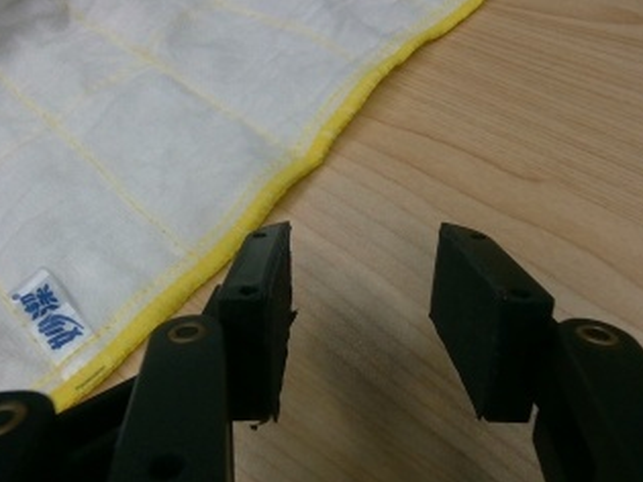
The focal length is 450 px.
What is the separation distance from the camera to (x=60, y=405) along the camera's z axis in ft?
0.371

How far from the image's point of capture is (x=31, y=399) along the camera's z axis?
58 millimetres

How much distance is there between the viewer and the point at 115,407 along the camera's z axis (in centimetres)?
6.5

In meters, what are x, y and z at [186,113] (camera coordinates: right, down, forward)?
(-0.050, -0.047, 0.164)

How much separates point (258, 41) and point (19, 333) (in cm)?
13.6

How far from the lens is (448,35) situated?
177 millimetres

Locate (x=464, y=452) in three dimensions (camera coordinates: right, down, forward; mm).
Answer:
(34, 50, 104)

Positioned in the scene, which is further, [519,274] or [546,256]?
[546,256]

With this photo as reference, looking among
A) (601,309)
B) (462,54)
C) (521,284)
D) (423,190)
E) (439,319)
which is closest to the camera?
(521,284)

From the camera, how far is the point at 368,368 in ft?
0.378

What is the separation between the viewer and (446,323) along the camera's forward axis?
0.091m

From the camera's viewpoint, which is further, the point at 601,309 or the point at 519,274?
the point at 601,309

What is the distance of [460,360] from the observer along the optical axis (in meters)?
0.083

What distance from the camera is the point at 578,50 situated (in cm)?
16.7

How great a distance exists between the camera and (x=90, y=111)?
0.168 metres

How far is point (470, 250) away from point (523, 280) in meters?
0.012

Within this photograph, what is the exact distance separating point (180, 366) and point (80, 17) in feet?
0.669

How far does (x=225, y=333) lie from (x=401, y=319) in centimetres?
6.2

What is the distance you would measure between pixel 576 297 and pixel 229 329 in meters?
0.098

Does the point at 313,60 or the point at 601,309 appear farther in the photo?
the point at 313,60

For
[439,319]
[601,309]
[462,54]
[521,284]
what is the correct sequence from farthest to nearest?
[462,54] > [601,309] > [439,319] > [521,284]

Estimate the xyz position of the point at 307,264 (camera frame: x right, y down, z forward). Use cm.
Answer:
(-0.4, 0.7, 13.1)

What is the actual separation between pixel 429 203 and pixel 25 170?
0.460 ft
